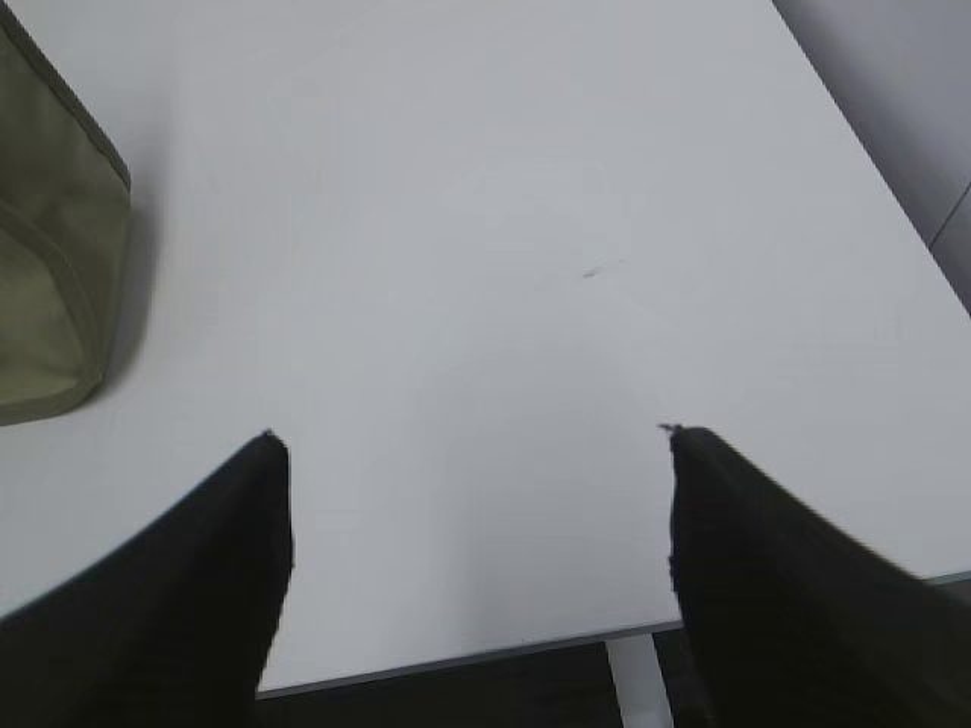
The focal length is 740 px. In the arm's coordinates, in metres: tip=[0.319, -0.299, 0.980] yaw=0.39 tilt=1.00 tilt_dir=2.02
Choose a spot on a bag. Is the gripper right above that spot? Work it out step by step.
Bag: pixel (46, 258)
Going straight down, the gripper lands at: (523, 685)
Error right in the picture ≈ -0.208 m
Error up in the picture ≈ 0.174 m
Picture right, in the arm's axes = (cos(yaw), sin(yaw)) = (cos(0.39), sin(0.39)) = (0.925, 0.380)
Picture up, in the arm's axes = (-sin(yaw), cos(yaw)) = (-0.380, 0.925)
Move = error right * picture right + error up * picture up = -0.208 * (0.925, 0.380) + 0.174 * (-0.380, 0.925) = (-0.259, 0.082) m
New position = tip + move = (0.319, -0.299) + (-0.259, 0.082) = (0.060, -0.217) m
Distance to move = sqrt((-0.259)^2 + 0.082^2) = 0.272 m
Lined up (within 0.02 m)? 0.272 >= 0.02, so no
